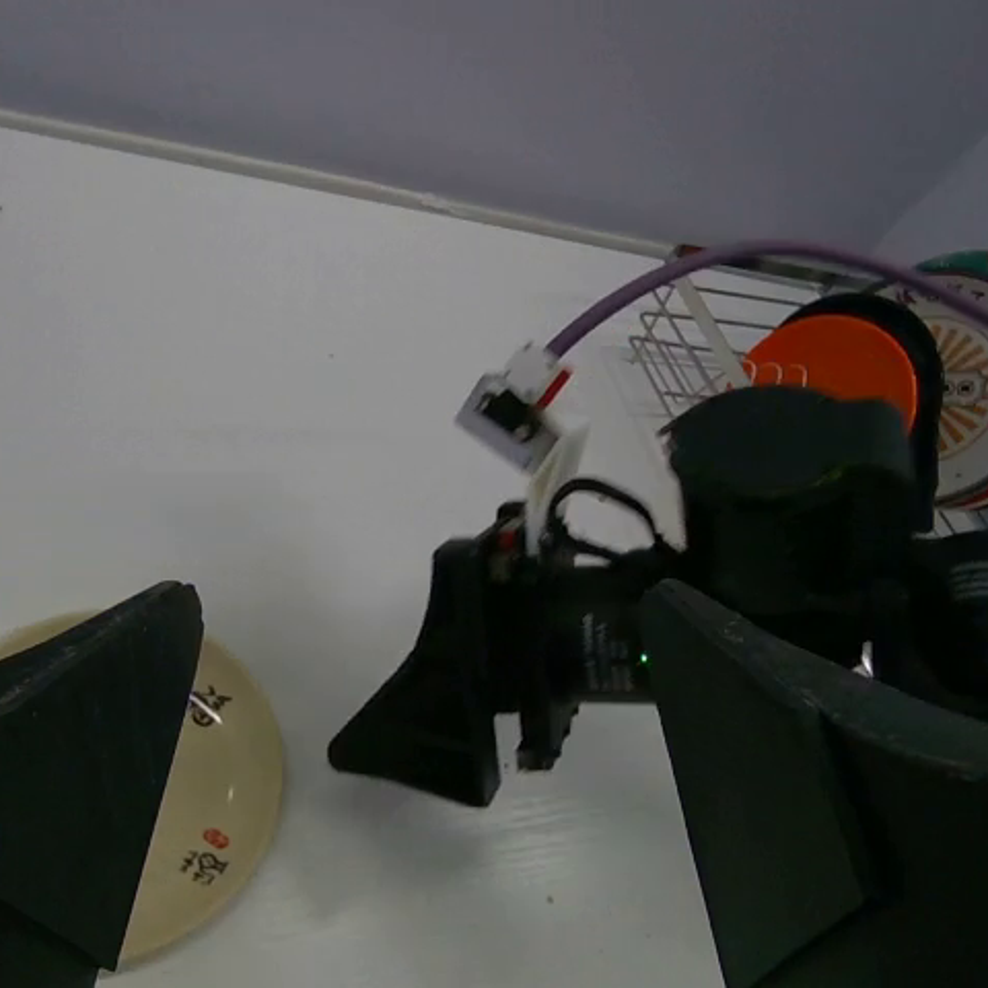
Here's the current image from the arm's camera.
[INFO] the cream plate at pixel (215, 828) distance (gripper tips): 0.26 meters
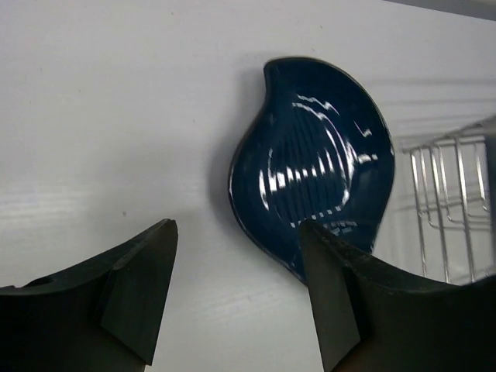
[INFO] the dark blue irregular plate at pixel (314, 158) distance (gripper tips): 0.13 meters
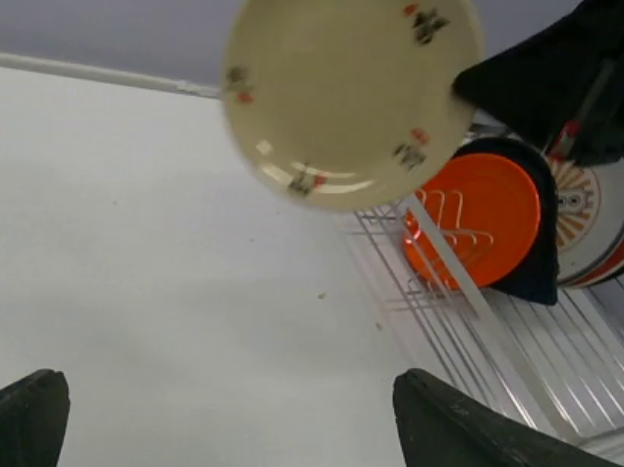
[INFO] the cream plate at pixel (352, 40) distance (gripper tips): 0.27 meters
